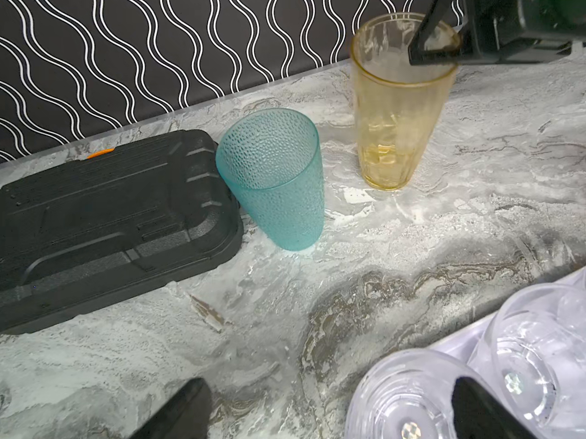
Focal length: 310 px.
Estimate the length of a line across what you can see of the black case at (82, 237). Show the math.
Real size ≈ 14.8 cm
Edges: (57, 166), (106, 305)
Apparent size = √((106 − 57)² + (305 − 166)²) = 147 px
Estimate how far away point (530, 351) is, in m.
0.24
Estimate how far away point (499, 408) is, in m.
0.08
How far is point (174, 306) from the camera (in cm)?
29.6
